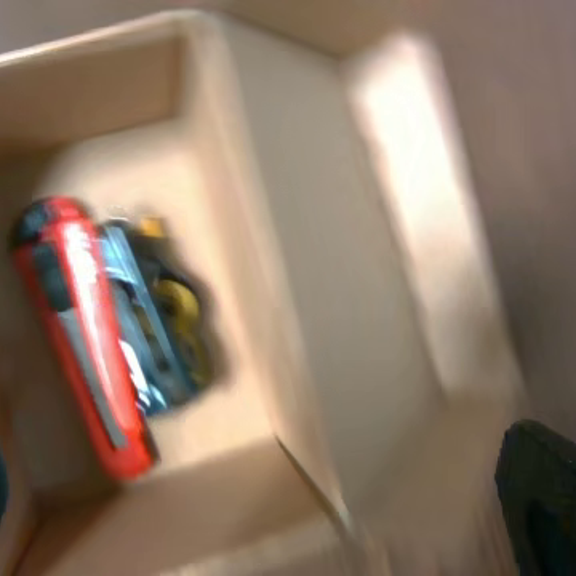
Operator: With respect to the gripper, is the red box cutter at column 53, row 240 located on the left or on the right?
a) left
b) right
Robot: a) left
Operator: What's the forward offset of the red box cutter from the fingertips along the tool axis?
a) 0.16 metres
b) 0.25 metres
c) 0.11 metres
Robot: a) 0.16 metres
